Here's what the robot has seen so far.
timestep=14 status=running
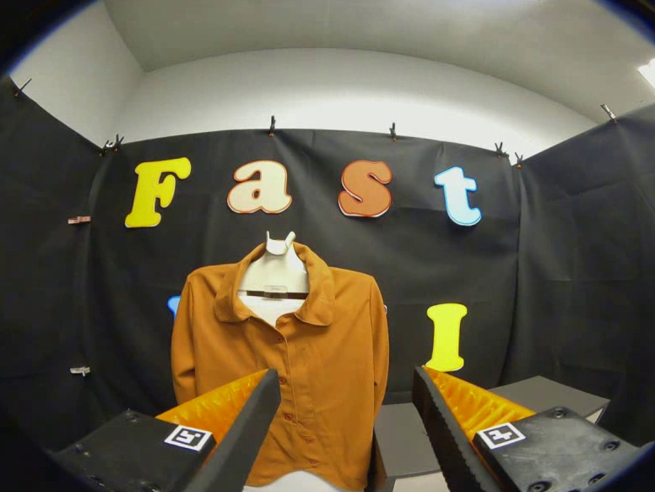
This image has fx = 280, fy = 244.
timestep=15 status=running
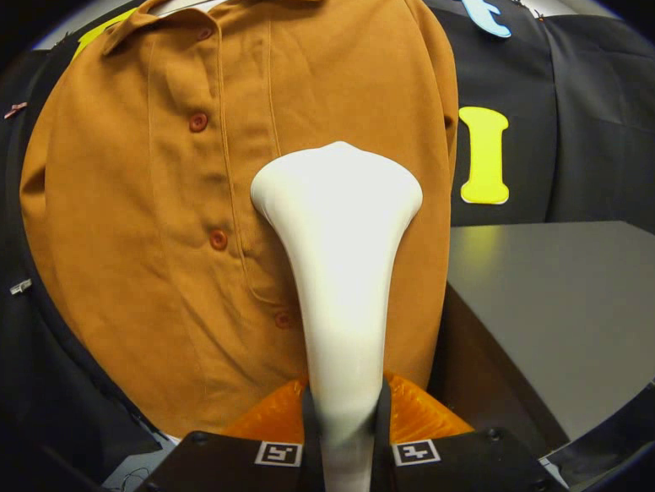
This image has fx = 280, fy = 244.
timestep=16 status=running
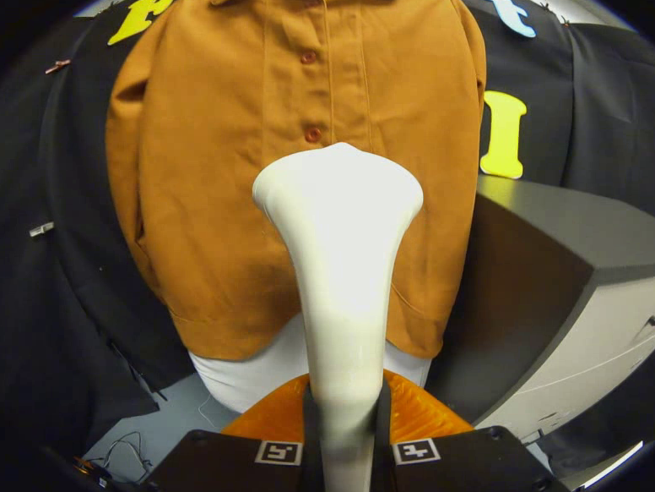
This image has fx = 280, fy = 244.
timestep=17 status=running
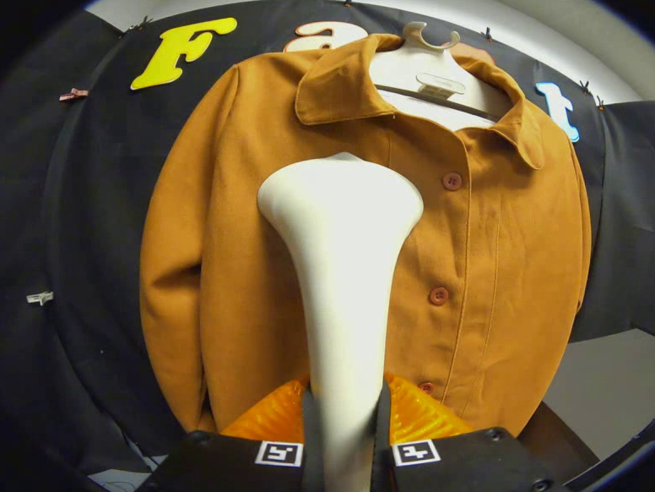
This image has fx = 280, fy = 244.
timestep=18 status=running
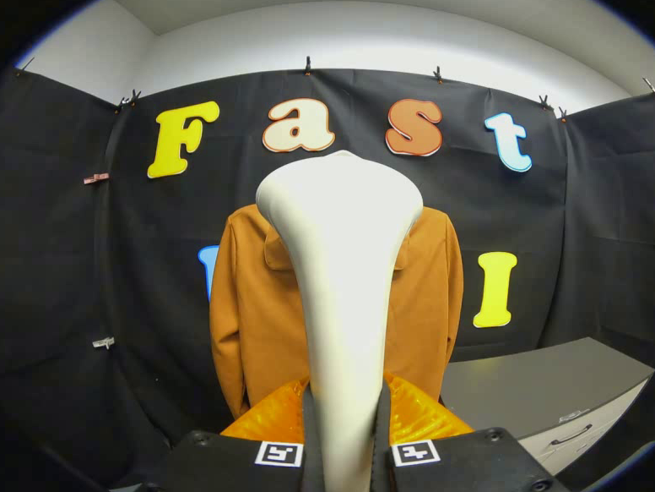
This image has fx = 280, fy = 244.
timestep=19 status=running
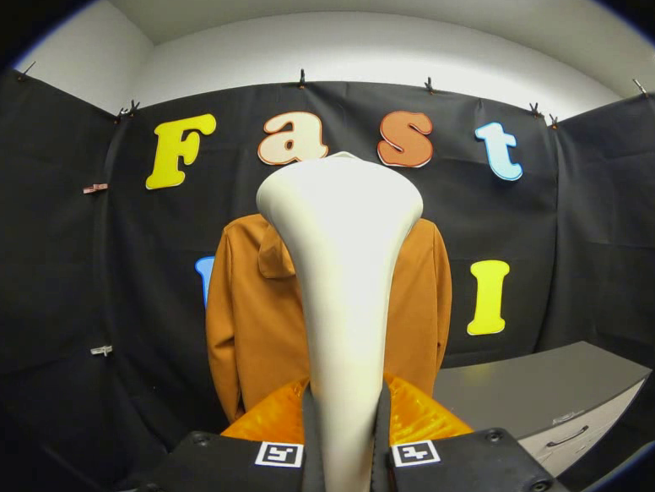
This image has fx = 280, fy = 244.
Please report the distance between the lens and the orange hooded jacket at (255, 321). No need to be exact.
17 inches
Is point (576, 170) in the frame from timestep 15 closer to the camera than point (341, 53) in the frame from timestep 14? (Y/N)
Y
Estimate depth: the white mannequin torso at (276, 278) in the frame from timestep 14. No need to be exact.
20 inches
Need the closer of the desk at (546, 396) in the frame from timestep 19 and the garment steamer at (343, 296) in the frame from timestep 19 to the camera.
the garment steamer
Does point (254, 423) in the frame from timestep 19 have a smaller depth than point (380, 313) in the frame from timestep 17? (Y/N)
Y
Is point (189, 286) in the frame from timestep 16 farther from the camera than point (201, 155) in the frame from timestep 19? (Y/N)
N
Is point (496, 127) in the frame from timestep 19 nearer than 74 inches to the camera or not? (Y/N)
Y
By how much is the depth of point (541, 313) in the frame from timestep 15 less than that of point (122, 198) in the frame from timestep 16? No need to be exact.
4 inches
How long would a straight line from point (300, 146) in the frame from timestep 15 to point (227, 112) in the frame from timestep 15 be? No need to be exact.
2 inches
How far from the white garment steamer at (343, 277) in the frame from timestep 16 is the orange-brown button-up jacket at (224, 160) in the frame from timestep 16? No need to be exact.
8 inches
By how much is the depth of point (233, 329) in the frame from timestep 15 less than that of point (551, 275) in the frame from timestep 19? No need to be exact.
27 inches
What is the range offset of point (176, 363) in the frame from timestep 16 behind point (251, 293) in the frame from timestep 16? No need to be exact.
29 inches
